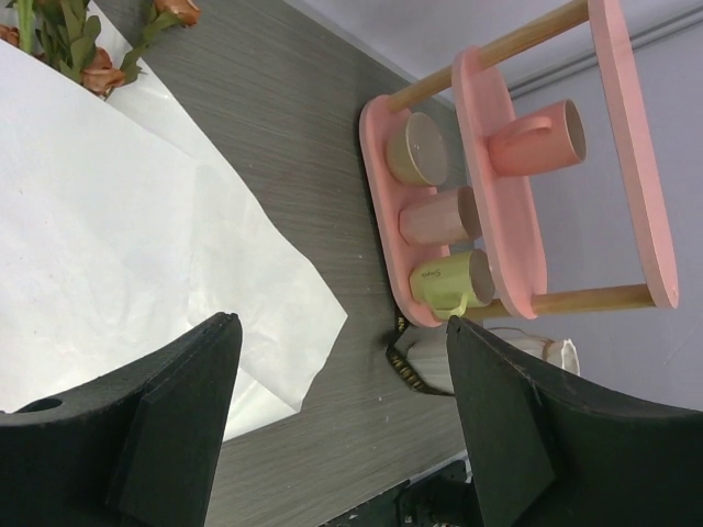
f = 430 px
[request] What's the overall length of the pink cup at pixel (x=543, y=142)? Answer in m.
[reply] around 0.116 meters
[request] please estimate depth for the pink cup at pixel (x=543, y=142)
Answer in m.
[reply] around 0.509 meters
